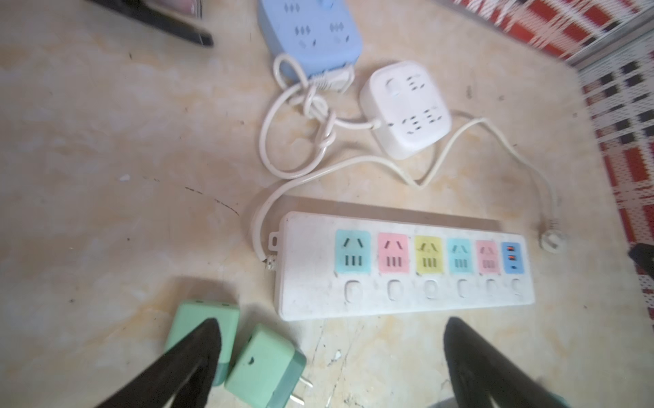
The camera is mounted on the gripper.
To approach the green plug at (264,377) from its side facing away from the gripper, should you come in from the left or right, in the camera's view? left
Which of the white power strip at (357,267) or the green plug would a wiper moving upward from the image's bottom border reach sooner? the green plug
